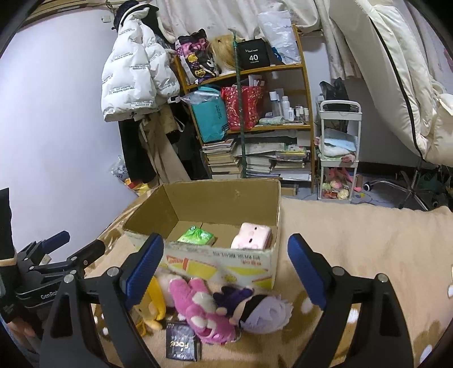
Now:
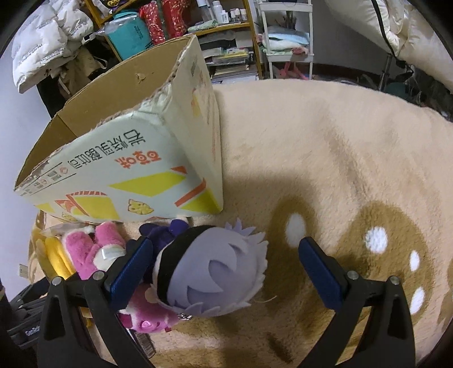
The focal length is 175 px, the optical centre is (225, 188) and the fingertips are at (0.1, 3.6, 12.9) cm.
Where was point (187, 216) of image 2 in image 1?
[253, 287]
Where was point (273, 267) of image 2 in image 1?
[293, 317]
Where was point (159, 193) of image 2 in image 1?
[246, 275]
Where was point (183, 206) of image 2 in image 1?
[254, 283]
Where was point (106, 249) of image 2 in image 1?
[202, 294]
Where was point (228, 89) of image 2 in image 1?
[289, 208]
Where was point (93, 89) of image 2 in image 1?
[198, 186]
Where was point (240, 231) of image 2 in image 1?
[280, 300]
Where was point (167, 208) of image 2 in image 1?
[245, 282]
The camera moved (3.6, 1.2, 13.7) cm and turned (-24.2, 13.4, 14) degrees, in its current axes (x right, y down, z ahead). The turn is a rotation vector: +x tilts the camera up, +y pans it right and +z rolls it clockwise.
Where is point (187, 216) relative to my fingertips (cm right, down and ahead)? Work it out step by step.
Same point in image 1: (253, 287)
Lens distortion: too large to triangulate
Depth by eye: about 15.0 cm
Right of the camera = (x - centre x) * depth / focal length = (187 - 225) * 15.0 / 175 = -3.3 cm
Down from the camera = (y - centre y) * depth / focal length = (216 - 188) * 15.0 / 175 = 2.4 cm
From the fingertips = (right, down, depth) - fingertips = (-3.3, 2.4, 15.0) - (0.1, 3.6, 12.9) = (-3.4, -1.2, 2.1) cm
Between the fingers? no
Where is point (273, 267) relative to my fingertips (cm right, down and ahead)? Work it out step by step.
Same point in image 1: (293, 317)
Lens distortion: too large to triangulate
Depth by eye: about 12.0 cm
Right of the camera: about 3.7 cm
Down from the camera: about 6.0 cm
From the fingertips = (right, down, depth) - fingertips = (3.7, 6.0, 12.0) - (0.1, 3.6, 12.9) = (3.6, 2.4, -0.9) cm
Between the fingers? no
